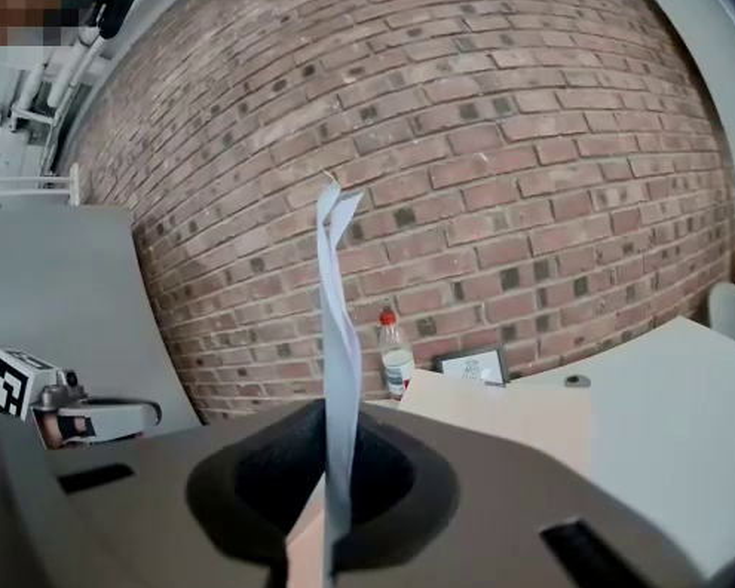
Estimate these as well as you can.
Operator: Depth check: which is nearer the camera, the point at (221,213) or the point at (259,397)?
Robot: The point at (221,213) is nearer.
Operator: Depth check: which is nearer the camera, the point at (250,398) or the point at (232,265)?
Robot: The point at (232,265) is nearer.
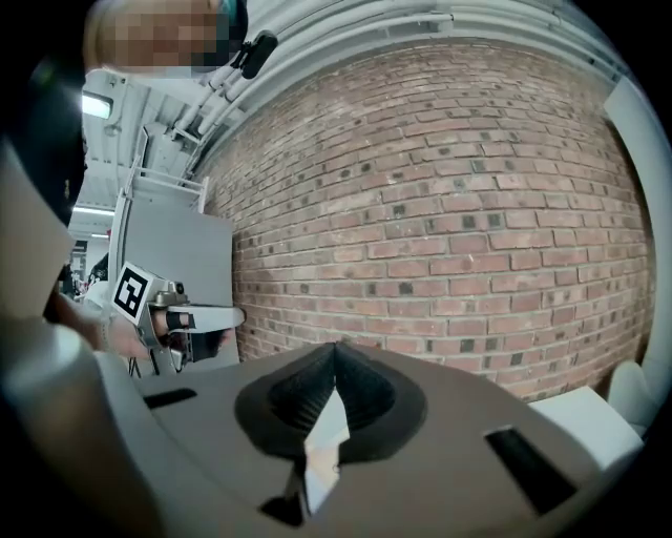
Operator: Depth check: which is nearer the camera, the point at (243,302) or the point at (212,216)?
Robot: The point at (212,216) is nearer.
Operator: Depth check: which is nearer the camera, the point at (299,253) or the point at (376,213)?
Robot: The point at (376,213) is nearer.
